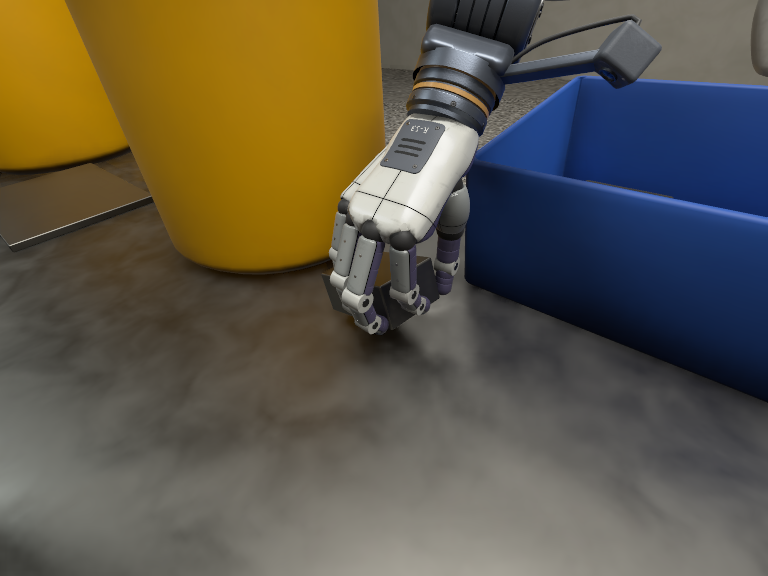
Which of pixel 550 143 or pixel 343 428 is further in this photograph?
pixel 550 143

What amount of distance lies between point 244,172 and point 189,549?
0.30 meters

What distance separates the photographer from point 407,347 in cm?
35.2

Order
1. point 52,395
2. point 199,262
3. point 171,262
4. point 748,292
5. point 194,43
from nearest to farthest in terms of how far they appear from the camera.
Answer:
point 748,292 → point 194,43 → point 52,395 → point 199,262 → point 171,262

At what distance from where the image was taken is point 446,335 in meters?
0.36

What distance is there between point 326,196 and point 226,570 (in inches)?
12.67

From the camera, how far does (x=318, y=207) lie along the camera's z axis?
41.2 cm

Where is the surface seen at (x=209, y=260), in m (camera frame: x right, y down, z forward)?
(-0.197, -0.031, 0.439)

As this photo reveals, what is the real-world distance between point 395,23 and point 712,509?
813.2cm

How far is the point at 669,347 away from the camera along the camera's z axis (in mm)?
308

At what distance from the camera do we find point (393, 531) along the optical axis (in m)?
0.23

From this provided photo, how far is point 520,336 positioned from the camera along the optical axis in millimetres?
355

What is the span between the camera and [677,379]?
30.7cm

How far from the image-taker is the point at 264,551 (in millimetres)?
227

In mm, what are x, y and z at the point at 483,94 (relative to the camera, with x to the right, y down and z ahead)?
(66, -129, 258)

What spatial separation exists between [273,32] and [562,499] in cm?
39.9

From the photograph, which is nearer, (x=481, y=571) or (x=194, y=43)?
(x=481, y=571)

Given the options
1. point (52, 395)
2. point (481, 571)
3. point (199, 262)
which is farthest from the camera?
point (199, 262)

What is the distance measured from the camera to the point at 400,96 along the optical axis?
17.322 feet

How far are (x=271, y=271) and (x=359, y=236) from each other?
20.6cm

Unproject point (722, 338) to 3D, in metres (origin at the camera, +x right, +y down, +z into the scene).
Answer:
(0.242, 0.036, 0.277)

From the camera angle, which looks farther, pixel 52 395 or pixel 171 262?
pixel 171 262

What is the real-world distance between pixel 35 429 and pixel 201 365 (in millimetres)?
125
